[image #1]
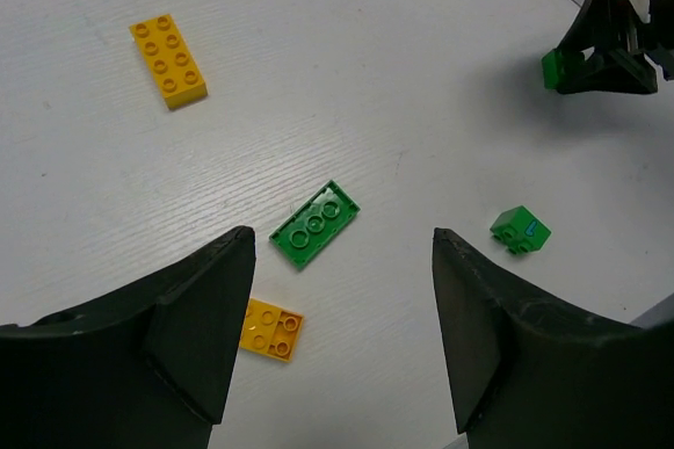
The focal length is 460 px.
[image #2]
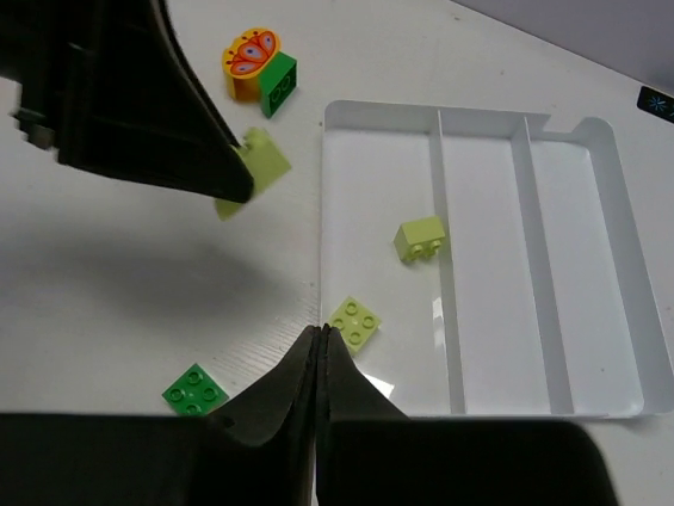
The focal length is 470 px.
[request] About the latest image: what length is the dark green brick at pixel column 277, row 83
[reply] 5.1 cm
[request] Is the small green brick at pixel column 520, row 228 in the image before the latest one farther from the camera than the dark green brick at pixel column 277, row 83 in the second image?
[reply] nope
